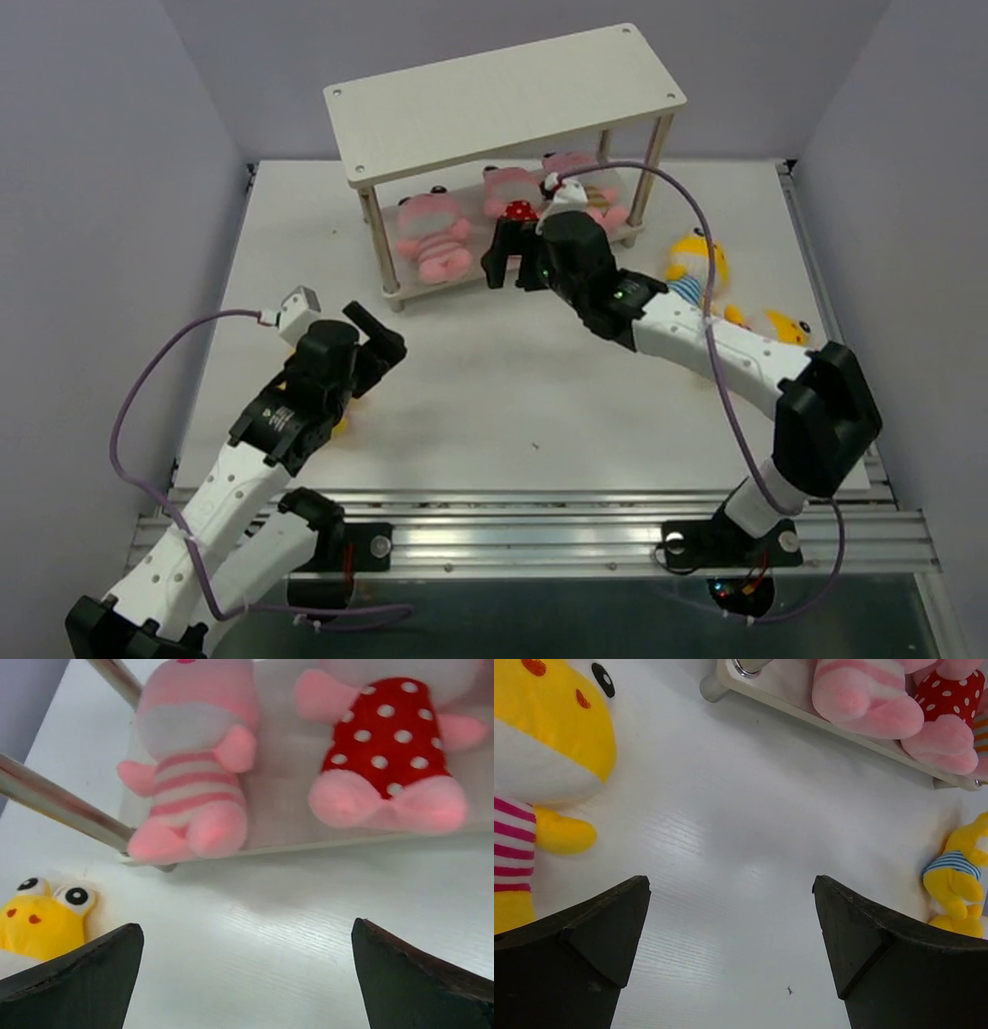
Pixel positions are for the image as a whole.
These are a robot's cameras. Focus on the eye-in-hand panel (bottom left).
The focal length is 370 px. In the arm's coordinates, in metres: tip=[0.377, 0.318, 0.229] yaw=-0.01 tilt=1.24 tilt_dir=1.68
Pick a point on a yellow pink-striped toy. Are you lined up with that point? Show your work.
Yellow pink-striped toy: pixel (40, 923)
Spot straight below the gripper: (333, 975)
Offset right in the picture ≈ -0.285 m
Offset up in the picture ≈ 0.058 m
Picture right, in the arm's axes = (cos(yaw), sin(yaw)) = (cos(-0.01), sin(-0.01)) = (1.000, -0.010)
Picture up, in the arm's axes = (-sin(yaw), cos(yaw)) = (0.010, 1.000)
Move = offset right * picture right + offset up * picture up = -0.285 * (1.000, -0.010) + 0.058 * (0.010, 1.000) = (-0.284, 0.061) m
Goal = tip + move = (0.377, 0.318) + (-0.284, 0.061) = (0.093, 0.379) m
Length of the move = sqrt((-0.284)^2 + 0.061^2) = 0.290 m
Lined up (within 0.02 m)? 0.290 >= 0.02, so no
